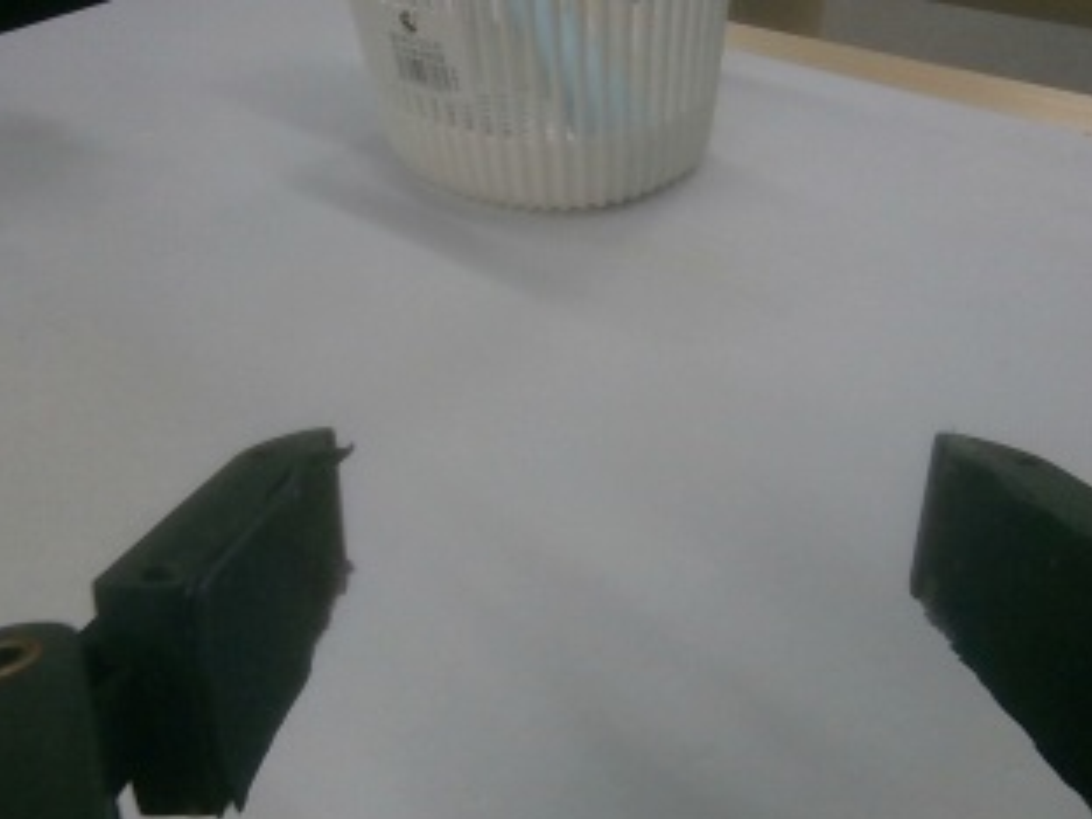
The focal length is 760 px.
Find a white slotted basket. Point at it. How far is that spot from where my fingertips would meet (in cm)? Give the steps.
Where the fingertips would meet: at (618, 464), depth ≈ 11.2 cm
White slotted basket: at (547, 96), depth ≈ 26.5 cm
Forward = object depth − fingertip depth = 26.5 − 11.2 = 15.3 cm
Right of the fingertips ≈ -1.3 cm
Down from the fingertips ≈ -11.9 cm
Distance = √(forward² + right² + down²) = √(15.3² + (-1.3)² + (-11.9)²) = 19.4 cm
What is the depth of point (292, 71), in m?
0.433
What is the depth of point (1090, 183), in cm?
30.2
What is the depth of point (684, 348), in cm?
24.1
